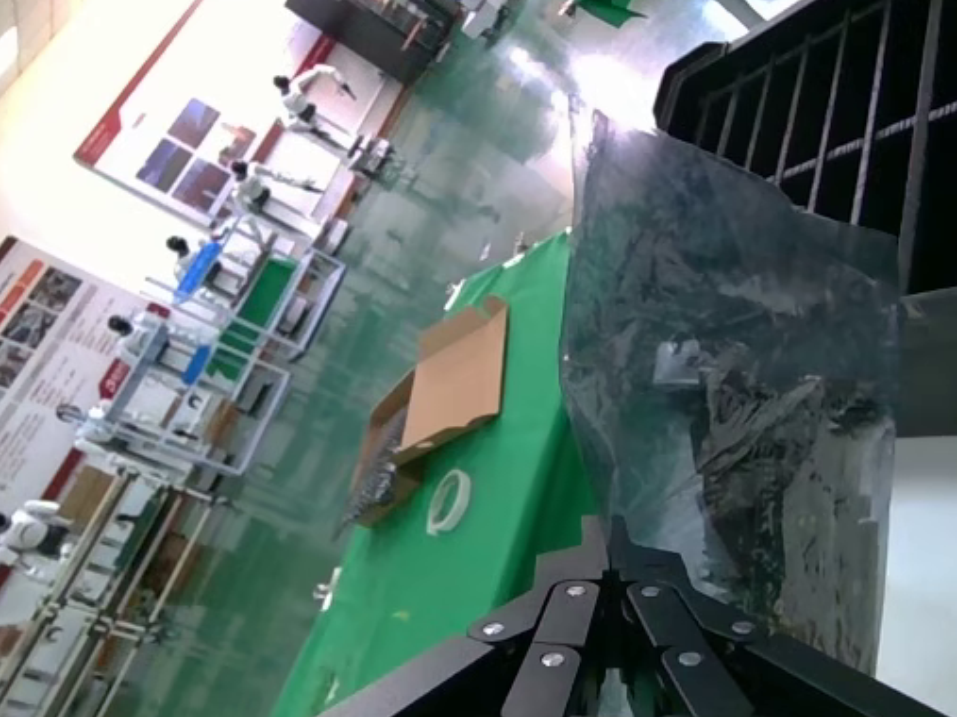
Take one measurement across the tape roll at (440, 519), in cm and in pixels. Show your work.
True size ≈ 9.4 cm
Edges: (433, 534), (464, 474)
Apparent size = √((464 − 433)² + (534 − 474)²) = 68 px
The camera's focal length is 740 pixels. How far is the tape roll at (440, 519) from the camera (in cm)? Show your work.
Depth = focal length × true size / apparent size = 740 × 9.4 / 68 = 102.3 cm
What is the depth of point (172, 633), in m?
5.37
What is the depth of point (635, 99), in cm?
335.2
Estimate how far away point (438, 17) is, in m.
7.22
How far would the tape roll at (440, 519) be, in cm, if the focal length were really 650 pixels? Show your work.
Depth = focal length × true size / apparent size = 650 × 9.4 / 68 = 89.9 cm
